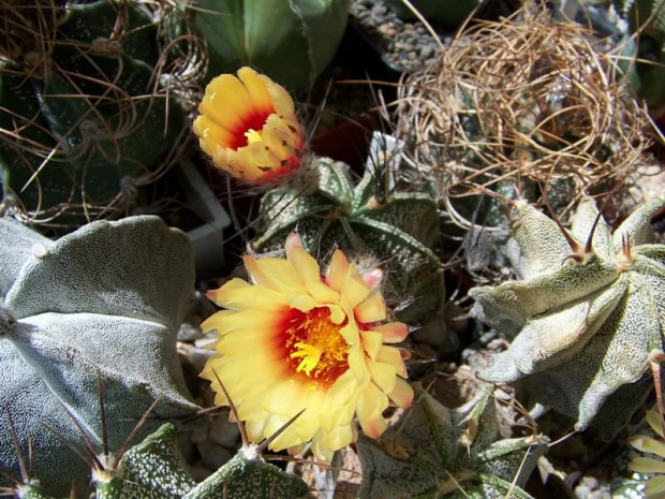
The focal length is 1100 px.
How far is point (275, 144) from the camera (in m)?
0.357
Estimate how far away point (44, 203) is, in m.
0.442
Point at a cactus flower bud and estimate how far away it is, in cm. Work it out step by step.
Pixel: (250, 128)
Endpoints: (216, 77), (284, 180)
Apparent span = sqrt((284 - 216)^2 + (180 - 77)^2) = 123 px
Physical span ≈ 4.1 cm
Distance = focal length * physical span / apparent span = 1100 * 4.1 / 123 = 36.7 cm
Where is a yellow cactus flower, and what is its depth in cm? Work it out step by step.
Pixel: (306, 350)
Endpoints: (246, 258), (377, 436)
Apparent span = sqrt((377 - 246)^2 + (436 - 258)^2) = 221 px
Physical span ≈ 6.6 cm
Distance = focal length * physical span / apparent span = 1100 * 6.6 / 221 = 32.9 cm
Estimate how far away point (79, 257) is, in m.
0.372
